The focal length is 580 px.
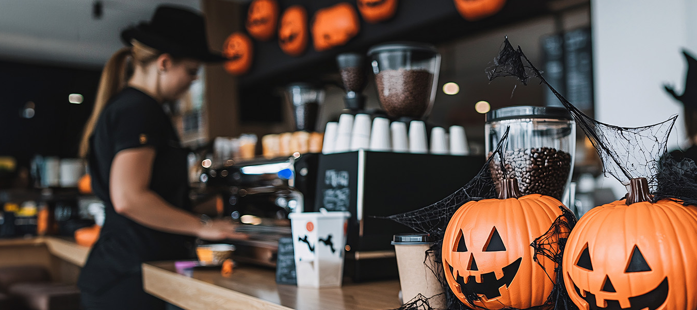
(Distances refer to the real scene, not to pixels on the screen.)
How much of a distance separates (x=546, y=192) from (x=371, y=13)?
9.36 ft

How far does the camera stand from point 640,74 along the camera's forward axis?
258cm

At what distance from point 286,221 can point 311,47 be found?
2.76 meters

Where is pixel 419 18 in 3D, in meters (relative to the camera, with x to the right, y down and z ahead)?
(0.43, -0.83, 3.50)

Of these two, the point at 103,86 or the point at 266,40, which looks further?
the point at 266,40

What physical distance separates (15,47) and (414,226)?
223 inches

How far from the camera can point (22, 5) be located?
9.32 ft

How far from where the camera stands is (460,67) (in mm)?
3900

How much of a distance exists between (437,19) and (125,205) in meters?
2.22

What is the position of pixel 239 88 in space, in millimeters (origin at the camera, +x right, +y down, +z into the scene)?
(-985, -603, 5310)

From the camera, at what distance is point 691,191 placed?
738 mm

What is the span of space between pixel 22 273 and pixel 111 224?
299 cm

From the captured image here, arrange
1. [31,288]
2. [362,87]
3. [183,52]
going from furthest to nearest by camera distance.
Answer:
[31,288]
[183,52]
[362,87]

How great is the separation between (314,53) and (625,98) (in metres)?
2.33

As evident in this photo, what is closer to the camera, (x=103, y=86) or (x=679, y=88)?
(x=103, y=86)

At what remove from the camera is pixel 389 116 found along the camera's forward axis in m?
1.51

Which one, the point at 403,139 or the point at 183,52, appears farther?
the point at 183,52

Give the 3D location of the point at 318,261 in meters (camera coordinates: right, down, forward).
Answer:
(-0.07, 0.24, 1.28)

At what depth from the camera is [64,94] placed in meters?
6.94

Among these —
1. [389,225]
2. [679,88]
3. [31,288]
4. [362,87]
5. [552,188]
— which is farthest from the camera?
[31,288]

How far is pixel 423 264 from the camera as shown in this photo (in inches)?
36.0

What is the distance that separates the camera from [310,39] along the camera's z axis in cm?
440

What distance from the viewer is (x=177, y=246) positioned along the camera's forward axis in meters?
1.99
